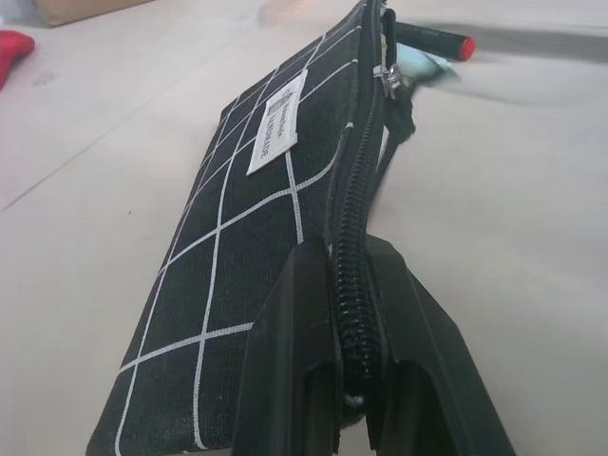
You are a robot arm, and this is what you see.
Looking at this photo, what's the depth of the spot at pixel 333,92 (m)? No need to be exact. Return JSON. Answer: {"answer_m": 0.13}
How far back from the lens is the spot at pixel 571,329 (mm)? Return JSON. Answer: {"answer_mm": 139}
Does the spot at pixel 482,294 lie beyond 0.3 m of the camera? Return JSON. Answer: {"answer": false}
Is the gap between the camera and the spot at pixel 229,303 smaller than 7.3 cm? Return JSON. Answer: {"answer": false}
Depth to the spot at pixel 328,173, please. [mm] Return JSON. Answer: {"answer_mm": 105}
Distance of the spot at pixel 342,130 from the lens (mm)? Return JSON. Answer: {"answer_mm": 109}
